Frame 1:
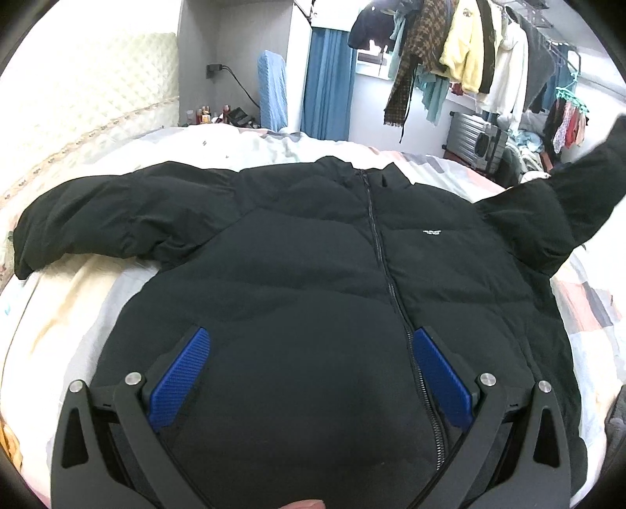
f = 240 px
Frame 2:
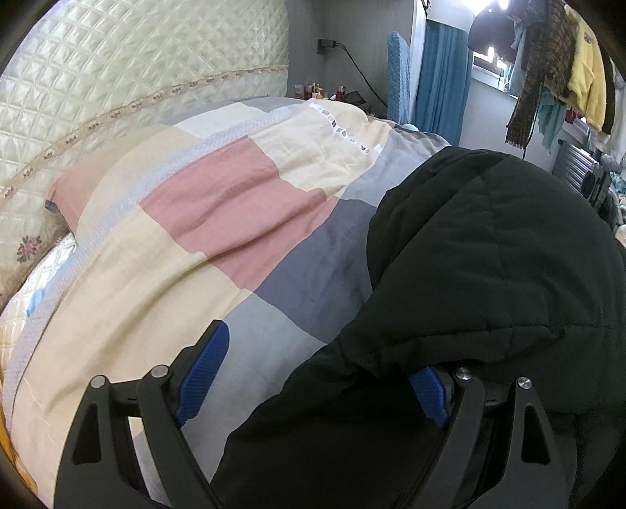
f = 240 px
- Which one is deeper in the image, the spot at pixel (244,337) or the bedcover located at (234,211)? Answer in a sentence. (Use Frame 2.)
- The bedcover located at (234,211) is deeper.
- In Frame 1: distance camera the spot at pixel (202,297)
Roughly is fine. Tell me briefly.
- Roughly 0.21 m from the viewpoint.
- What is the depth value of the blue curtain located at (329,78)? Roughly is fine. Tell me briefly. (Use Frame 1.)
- 1.55 m, roughly.
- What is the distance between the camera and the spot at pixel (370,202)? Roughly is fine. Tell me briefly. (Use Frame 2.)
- Depth: 0.30 m.
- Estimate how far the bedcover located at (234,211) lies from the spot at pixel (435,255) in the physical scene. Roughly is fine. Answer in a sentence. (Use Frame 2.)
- The distance is about 0.22 m.
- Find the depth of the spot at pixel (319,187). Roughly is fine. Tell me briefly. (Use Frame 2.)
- Estimated at 0.33 m.
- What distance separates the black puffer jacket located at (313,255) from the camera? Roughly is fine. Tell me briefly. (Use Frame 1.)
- Looks like 0.28 m.
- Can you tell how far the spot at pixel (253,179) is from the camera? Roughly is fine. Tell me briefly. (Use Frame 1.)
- Roughly 0.39 m.
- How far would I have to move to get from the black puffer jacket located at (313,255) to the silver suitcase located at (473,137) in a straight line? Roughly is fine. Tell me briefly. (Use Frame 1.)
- ~1.96 m
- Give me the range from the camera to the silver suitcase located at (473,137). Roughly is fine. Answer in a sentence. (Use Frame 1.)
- It's 1.40 m away.
